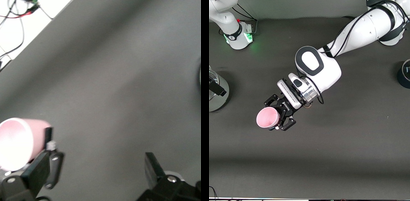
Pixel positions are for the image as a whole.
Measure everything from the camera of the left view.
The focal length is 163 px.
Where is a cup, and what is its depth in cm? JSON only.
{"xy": [12, 142], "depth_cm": 29.3}
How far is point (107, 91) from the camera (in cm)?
63.3
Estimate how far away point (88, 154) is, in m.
0.68
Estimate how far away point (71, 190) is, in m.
0.71
